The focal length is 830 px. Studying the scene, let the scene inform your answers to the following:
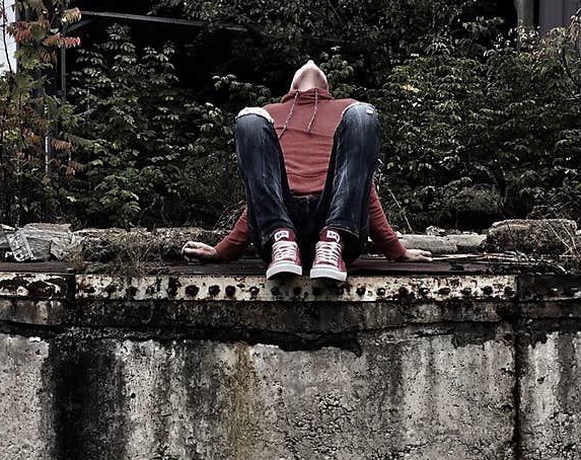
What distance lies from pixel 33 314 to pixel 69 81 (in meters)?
7.77

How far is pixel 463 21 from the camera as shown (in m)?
10.5

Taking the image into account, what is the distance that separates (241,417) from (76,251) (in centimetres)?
117

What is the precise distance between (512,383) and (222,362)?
1.09 meters

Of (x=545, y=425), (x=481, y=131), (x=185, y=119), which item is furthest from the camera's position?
(x=185, y=119)

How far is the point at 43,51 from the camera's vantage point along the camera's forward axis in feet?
25.2

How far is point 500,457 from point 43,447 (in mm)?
1751

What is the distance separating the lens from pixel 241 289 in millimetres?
3105

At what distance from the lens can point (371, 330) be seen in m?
3.08

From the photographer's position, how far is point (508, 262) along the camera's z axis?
11.4 ft

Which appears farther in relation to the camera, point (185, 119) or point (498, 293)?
point (185, 119)

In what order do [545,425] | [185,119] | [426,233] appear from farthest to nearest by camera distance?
1. [185,119]
2. [426,233]
3. [545,425]

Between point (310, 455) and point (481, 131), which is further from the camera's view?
point (481, 131)

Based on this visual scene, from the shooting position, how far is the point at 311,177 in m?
3.47

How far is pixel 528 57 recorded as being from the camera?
8557 mm

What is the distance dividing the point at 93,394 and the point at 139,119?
21.8ft

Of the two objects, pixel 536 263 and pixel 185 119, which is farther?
pixel 185 119

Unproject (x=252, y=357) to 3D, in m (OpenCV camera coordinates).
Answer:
(-0.14, 0.48, 3.12)

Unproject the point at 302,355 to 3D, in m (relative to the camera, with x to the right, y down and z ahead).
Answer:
(0.05, 0.47, 3.09)

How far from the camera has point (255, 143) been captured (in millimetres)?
3241

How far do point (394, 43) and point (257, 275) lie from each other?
7632 mm

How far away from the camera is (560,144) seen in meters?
7.85

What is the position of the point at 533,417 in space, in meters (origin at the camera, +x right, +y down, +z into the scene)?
(0.91, 0.70, 3.04)
